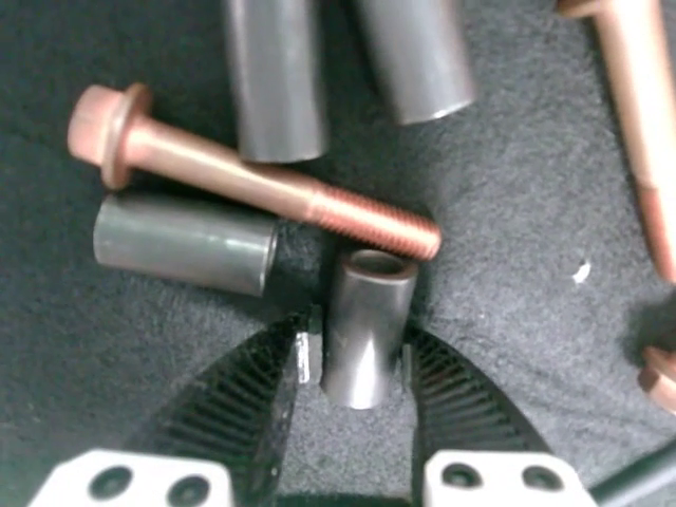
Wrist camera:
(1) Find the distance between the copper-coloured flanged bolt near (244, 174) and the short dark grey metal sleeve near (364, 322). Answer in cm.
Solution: About 4.7 centimeters
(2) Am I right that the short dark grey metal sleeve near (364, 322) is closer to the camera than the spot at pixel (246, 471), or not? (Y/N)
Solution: N
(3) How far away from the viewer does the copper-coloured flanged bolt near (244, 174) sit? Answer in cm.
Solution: About 11.8 centimeters
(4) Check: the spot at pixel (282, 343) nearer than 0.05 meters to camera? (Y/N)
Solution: N
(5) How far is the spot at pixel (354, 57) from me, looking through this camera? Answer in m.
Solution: About 0.121 meters
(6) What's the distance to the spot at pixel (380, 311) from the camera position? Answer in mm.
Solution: About 116 millimeters
